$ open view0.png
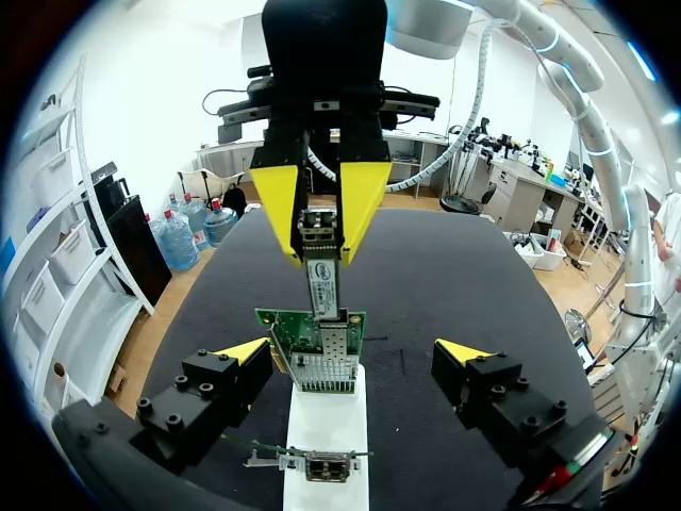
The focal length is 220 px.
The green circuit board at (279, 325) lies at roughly 0.131 m from the camera.
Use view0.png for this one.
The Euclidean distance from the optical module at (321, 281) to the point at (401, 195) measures 2.715 m.
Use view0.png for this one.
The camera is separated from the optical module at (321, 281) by 0.109 m.
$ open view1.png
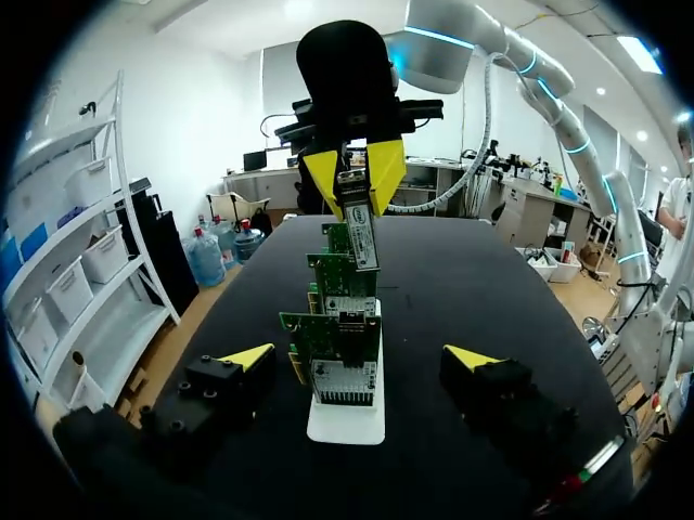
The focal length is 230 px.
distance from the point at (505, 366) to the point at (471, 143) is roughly 3.266 m
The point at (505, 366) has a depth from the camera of 0.069 m.
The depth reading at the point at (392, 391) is 0.233 m.
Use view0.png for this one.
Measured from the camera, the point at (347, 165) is 0.111 m away.
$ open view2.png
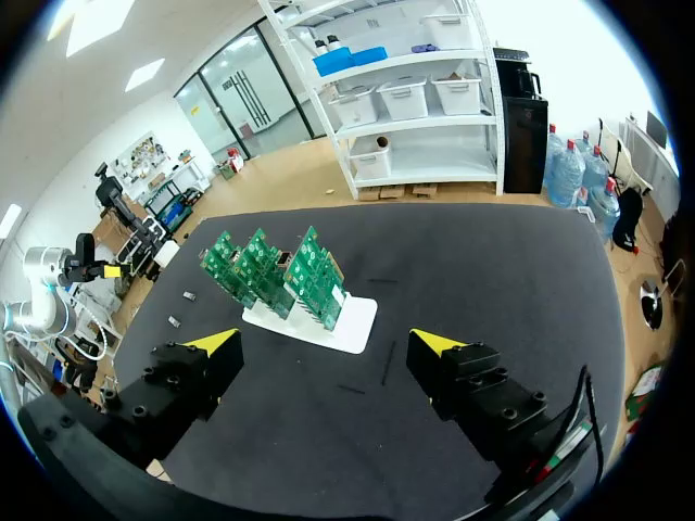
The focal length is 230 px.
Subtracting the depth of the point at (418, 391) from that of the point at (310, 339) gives 0.097 m.
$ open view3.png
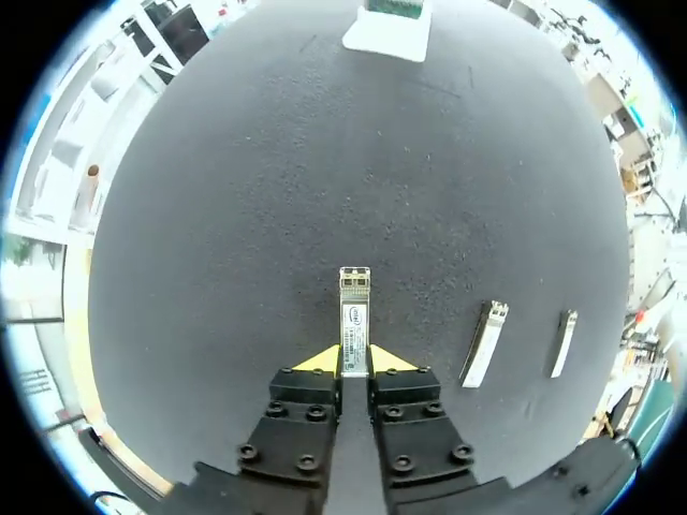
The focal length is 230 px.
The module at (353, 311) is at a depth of 0.103 m.
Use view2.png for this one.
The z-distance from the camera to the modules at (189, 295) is 0.488 m.
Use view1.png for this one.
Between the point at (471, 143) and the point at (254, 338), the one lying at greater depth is the point at (471, 143).
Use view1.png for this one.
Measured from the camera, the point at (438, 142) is 2.538 m away.
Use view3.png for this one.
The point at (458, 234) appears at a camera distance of 0.126 m.
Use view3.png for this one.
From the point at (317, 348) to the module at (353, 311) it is 0.035 m.
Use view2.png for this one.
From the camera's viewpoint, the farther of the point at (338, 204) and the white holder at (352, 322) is the point at (338, 204).
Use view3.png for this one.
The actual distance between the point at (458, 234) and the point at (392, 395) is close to 0.099 m.
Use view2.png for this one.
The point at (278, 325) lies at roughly 0.339 m from the camera.
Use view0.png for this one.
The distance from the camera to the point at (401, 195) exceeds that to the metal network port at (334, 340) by 2.484 m.
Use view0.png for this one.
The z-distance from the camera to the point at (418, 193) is 2.687 m.
